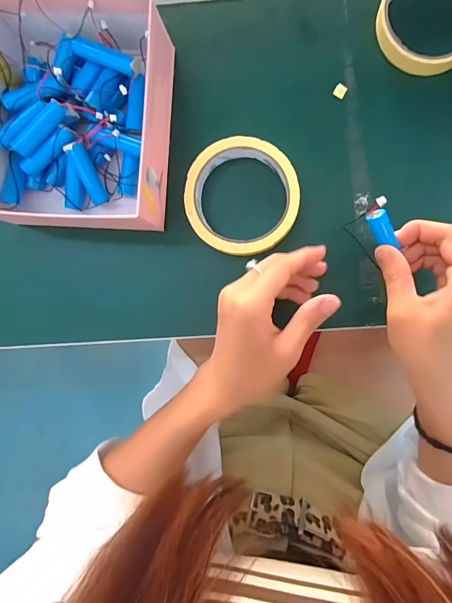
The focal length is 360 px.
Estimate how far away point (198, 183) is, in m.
0.289
